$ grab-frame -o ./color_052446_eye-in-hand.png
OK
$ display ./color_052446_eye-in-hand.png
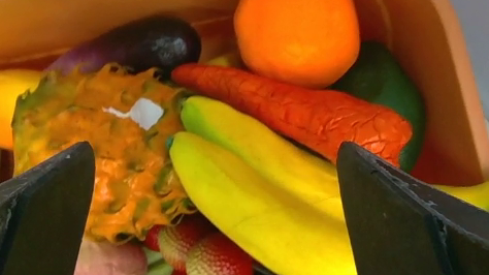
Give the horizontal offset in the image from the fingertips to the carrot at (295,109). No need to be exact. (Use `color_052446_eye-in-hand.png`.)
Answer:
Right 4 cm
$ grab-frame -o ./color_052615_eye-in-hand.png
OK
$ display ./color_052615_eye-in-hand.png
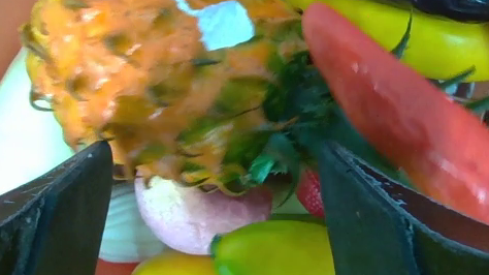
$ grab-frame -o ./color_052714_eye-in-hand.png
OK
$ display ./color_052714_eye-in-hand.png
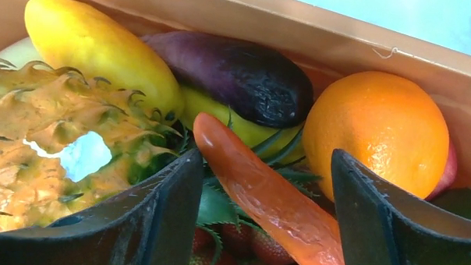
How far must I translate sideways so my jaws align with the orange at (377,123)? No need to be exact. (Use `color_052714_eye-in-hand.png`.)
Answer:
Right 5 cm
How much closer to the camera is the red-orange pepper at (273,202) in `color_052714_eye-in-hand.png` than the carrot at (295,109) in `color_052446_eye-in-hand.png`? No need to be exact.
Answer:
9 cm
